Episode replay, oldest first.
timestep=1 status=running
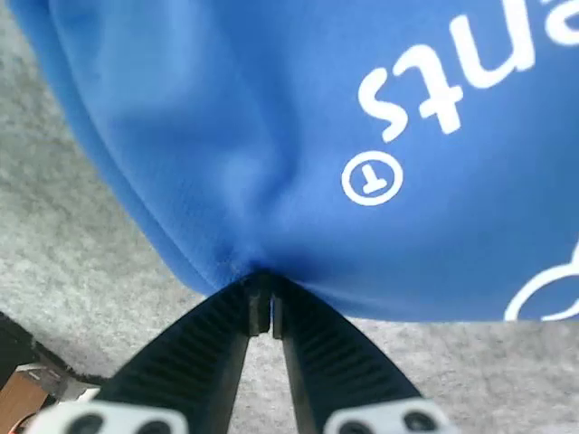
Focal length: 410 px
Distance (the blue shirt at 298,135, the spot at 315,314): 49 millimeters
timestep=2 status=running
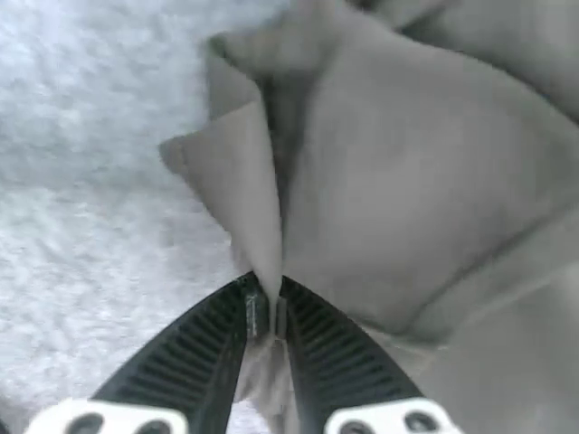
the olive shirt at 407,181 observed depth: 140 millimeters
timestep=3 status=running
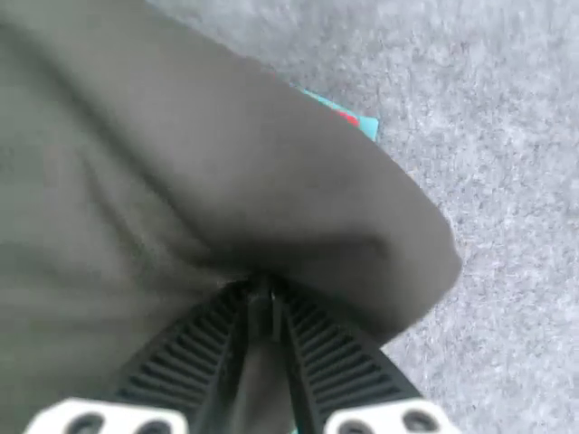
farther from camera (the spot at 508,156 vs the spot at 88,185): the spot at 508,156
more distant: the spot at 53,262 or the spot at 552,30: the spot at 552,30
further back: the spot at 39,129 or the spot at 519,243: the spot at 519,243
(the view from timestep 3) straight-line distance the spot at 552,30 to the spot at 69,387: 302 millimeters
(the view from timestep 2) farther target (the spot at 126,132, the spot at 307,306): the spot at 126,132
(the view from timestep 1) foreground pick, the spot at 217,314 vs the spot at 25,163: the spot at 217,314
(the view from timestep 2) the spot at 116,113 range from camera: 134 millimeters
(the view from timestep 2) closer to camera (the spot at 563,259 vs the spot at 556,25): the spot at 556,25
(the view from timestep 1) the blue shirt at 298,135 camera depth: 107 millimeters
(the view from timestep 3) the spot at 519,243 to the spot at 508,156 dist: 48 millimeters
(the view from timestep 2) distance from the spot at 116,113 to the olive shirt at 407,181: 100 millimeters
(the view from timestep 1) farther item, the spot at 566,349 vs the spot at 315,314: the spot at 566,349
